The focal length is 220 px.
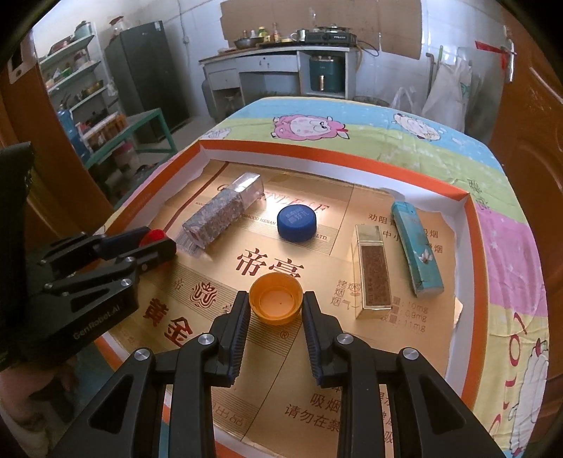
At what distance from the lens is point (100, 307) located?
0.077 metres

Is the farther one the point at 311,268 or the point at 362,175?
the point at 362,175

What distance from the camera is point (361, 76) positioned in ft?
4.139

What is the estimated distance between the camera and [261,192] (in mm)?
195

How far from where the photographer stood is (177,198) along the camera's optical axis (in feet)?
0.712

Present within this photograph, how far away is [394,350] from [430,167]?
22.4 centimetres

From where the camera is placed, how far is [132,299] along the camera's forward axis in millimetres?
97

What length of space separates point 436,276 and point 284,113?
1.148ft

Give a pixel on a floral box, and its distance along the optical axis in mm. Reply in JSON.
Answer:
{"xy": [222, 213], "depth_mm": 166}

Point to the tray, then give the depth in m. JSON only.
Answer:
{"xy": [338, 173], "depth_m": 0.192}

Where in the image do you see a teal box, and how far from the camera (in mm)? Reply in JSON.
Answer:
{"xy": [417, 248], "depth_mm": 130}

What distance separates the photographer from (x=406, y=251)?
5.37 inches

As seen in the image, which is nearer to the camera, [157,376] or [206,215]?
[157,376]

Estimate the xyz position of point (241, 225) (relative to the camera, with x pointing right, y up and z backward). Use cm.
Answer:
(-3.0, 1.3, -17.8)

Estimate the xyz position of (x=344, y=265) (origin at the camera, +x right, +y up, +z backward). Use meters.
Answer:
(0.046, -0.016, -0.144)

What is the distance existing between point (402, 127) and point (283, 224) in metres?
0.294

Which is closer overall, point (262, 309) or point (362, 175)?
point (262, 309)

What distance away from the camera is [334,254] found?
150 millimetres

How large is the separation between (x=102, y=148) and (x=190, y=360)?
1.413 m

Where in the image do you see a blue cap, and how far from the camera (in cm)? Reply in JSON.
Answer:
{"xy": [296, 224], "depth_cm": 15.4}

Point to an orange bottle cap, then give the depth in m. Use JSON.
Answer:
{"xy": [276, 303], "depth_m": 0.125}

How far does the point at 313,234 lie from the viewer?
160 millimetres

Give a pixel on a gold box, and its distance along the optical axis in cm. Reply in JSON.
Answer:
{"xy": [373, 277], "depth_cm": 11.6}
